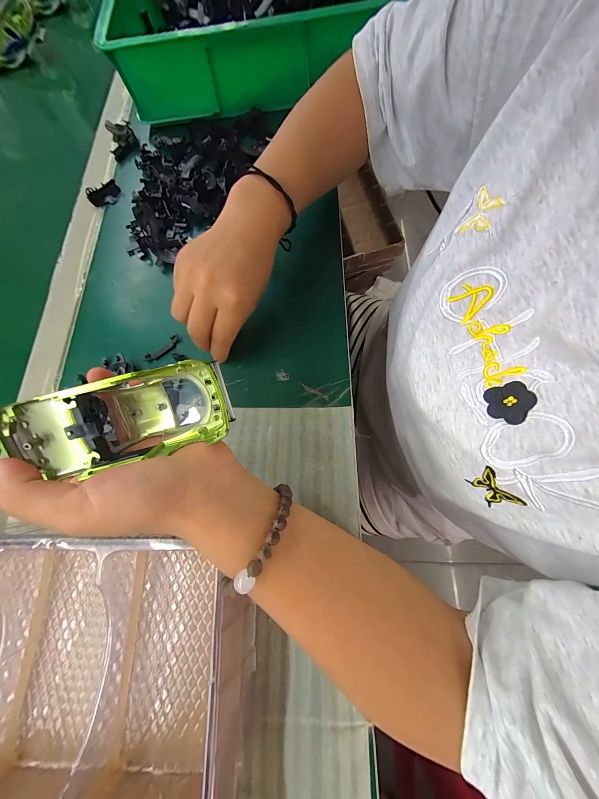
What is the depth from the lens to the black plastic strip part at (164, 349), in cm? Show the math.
Edges: (146, 361), (180, 337)
True span across the view ≈ 4.3 cm
Apparent span = √((180 − 146)² + (361 − 337)²) = 42 px
Focal length ≈ 270 px
Distance from the camera = focal length × true span ÷ apparent span = 270 × 4.3 ÷ 42 = 27.6 cm
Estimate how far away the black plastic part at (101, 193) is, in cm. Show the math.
Edges: (88, 200), (120, 188)
True span across the view ≈ 4.4 cm
Apparent span = √((120 − 88)² + (200 − 188)²) = 34 px
Distance from the camera = focal length × true span ÷ apparent span = 270 × 4.4 ÷ 34 = 34.9 cm
